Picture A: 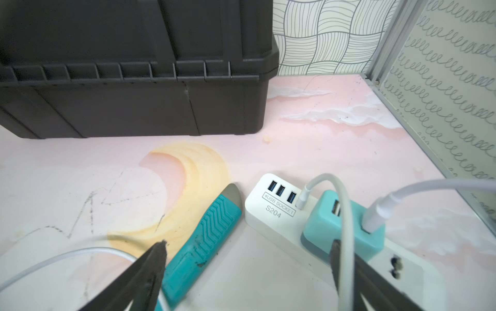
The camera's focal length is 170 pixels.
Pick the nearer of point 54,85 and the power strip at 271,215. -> the power strip at 271,215
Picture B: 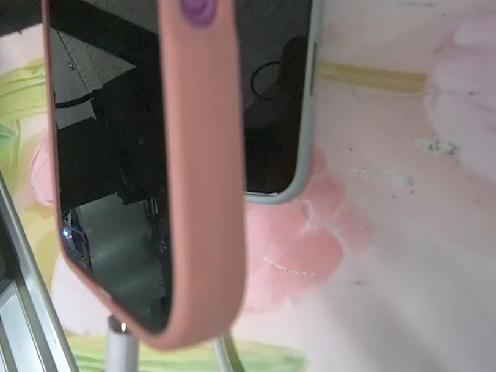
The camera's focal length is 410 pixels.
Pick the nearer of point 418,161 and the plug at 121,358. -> the plug at 121,358
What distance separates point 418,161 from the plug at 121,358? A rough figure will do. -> about 13 cm
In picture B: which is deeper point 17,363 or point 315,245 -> point 17,363
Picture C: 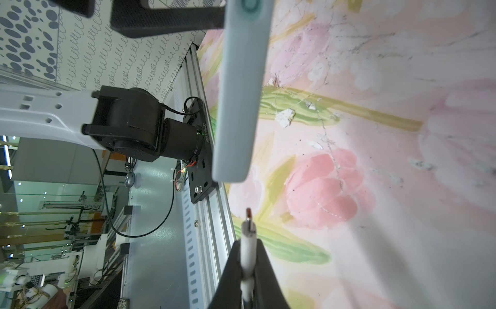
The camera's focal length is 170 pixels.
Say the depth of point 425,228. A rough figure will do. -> about 10 cm
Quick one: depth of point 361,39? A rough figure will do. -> about 15 cm
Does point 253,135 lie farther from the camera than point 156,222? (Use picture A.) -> yes
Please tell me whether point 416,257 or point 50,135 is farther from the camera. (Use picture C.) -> point 50,135
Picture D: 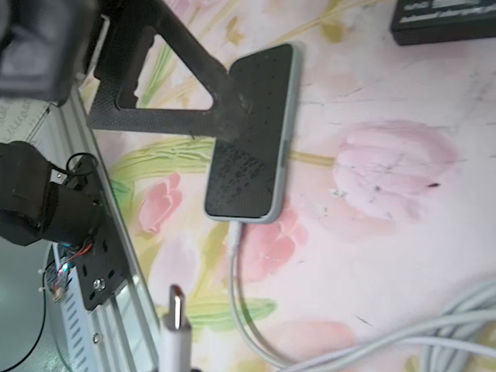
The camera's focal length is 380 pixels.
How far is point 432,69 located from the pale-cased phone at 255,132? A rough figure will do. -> about 13 cm
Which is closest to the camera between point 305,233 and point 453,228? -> point 453,228
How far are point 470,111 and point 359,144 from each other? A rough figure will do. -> about 6 cm
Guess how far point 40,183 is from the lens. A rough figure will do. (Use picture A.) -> about 23 cm
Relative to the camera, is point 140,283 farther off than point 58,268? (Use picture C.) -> no
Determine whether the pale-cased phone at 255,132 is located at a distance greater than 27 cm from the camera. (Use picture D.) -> yes
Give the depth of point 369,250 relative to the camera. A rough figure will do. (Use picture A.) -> about 10 cm
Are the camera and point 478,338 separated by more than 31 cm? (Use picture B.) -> no
